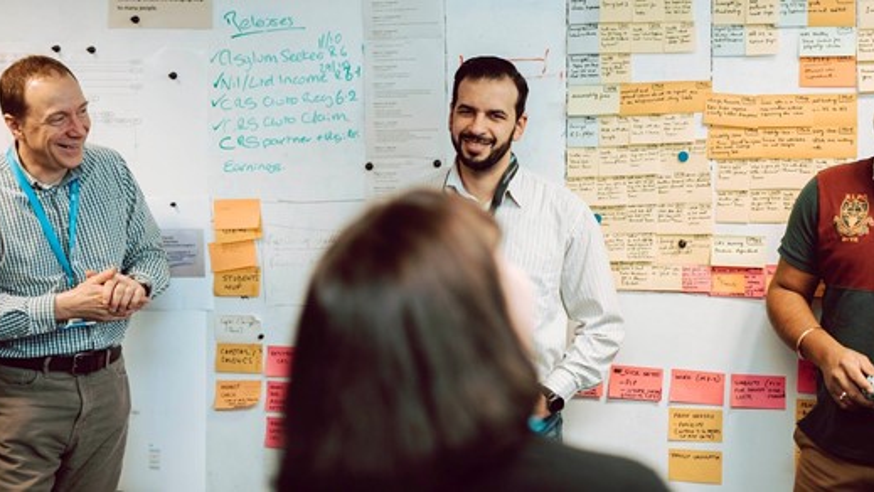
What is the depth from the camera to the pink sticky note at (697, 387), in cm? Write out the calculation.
Edges: (669, 385), (725, 389)
Actual size across the view ≈ 16.4 cm
Size in pixels = √((725 − 669)² + (389 − 385)²) = 56 px
Focal length ≈ 900 px
Distance from the camera = focal length × actual size / size in pixels = 900 × 16.4 / 56 = 263.6 cm
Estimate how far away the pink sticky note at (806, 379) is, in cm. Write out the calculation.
Edges: (807, 360), (806, 394)
Actual size across the view ≈ 9.6 cm
Size in pixels = √((807 − 806)² + (394 − 360)²) = 34 px
Distance from the camera = focal length × actual size / size in pixels = 900 × 9.6 / 34 = 254.1 cm
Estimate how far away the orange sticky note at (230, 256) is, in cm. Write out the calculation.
Edges: (209, 258), (257, 254)
Actual size across the view ≈ 15.0 cm
Size in pixels = √((257 − 209)² + (258 − 254)²) = 48 px
Distance from the camera = focal length × actual size / size in pixels = 900 × 15.0 / 48 = 281.2 cm
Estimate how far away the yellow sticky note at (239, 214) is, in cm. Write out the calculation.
Edges: (212, 213), (261, 213)
Actual size across the view ≈ 15.2 cm
Size in pixels = 261 − 212 = 49 px
Distance from the camera = focal length × actual size / size in pixels = 900 × 15.2 / 49 = 279.2 cm
